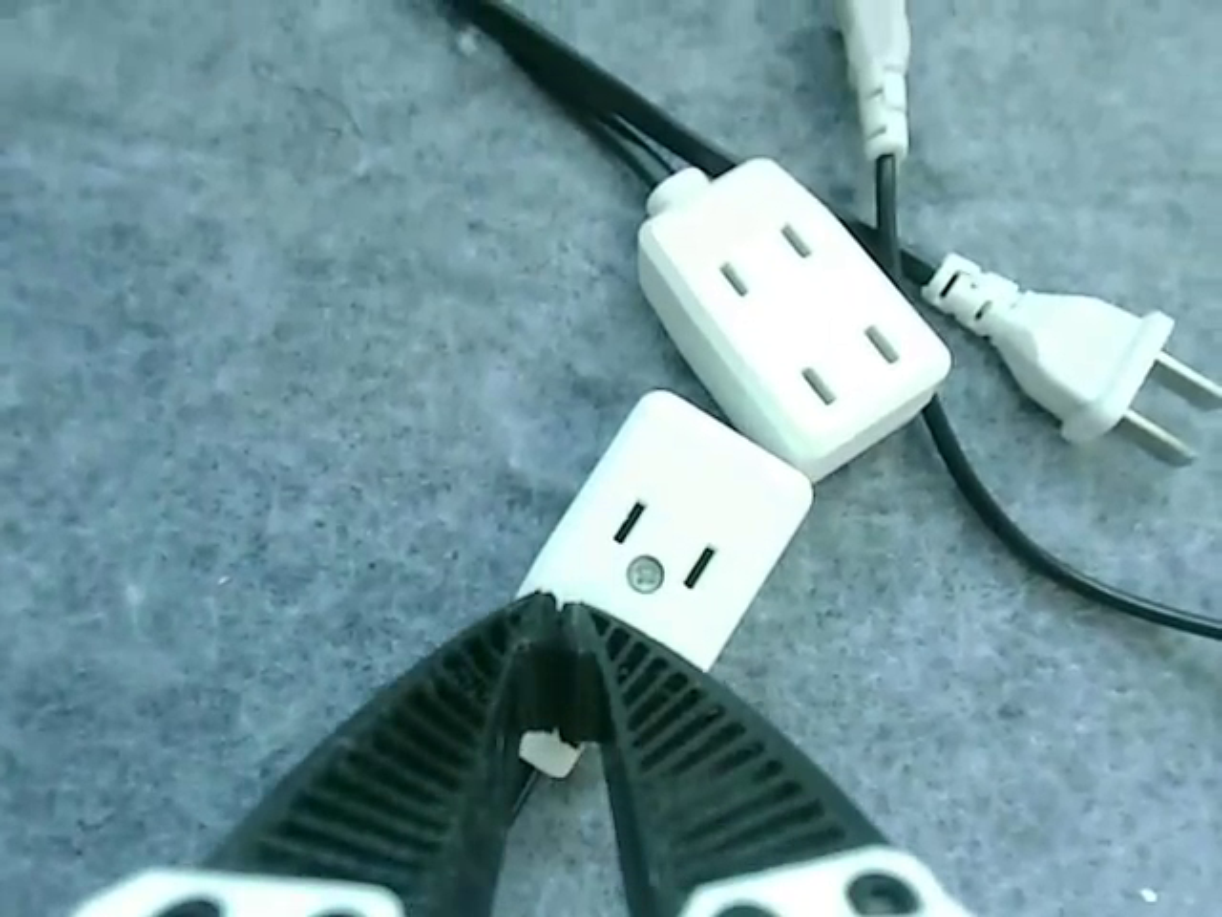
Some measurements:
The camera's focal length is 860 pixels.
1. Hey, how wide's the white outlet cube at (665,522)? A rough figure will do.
3 centimetres
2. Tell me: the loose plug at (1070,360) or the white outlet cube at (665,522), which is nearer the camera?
the white outlet cube
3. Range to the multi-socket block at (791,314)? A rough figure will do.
13 centimetres
